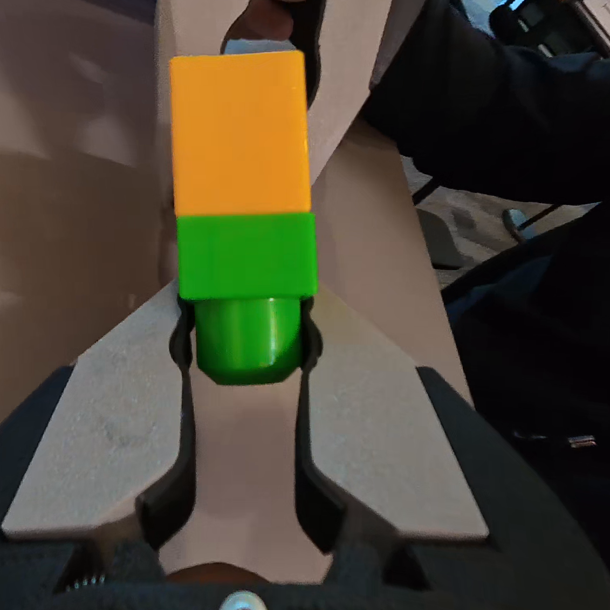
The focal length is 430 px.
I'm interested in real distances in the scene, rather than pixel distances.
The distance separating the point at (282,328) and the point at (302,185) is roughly 3 cm.
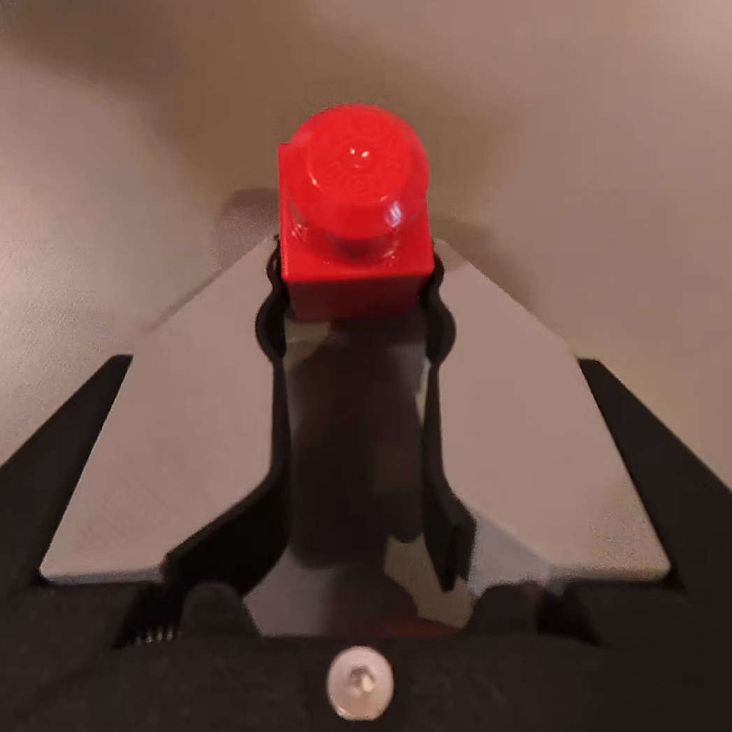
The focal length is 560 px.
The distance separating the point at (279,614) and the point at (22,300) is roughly 10 cm.
